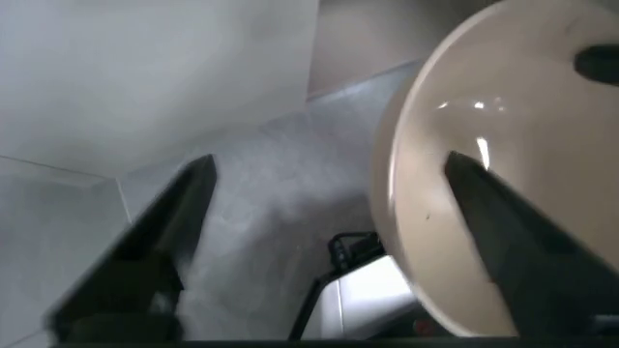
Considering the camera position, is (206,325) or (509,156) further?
(206,325)

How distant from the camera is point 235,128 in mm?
582

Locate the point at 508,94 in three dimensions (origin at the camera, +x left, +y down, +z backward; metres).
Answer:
(-0.095, -0.040, -0.151)

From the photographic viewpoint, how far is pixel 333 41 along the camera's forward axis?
0.621 meters

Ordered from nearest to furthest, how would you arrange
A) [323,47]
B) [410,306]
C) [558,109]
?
[558,109] < [410,306] < [323,47]

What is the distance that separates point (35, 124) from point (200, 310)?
1.599 ft

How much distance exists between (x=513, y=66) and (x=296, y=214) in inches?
23.27

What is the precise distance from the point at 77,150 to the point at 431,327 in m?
0.545

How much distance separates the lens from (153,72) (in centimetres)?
31.4

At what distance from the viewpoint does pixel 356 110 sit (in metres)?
0.740

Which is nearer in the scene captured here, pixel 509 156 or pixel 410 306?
pixel 509 156

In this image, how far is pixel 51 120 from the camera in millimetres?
319

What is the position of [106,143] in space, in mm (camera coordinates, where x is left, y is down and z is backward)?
(276, -45, -424)

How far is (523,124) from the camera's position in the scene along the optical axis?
0.512 feet

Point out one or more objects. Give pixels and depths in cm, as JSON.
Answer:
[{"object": "grey floor", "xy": [271, 222], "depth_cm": 69.7}]

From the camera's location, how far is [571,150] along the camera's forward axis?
5.79 inches

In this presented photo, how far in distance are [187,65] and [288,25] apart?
11.4cm

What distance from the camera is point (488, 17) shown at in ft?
0.371
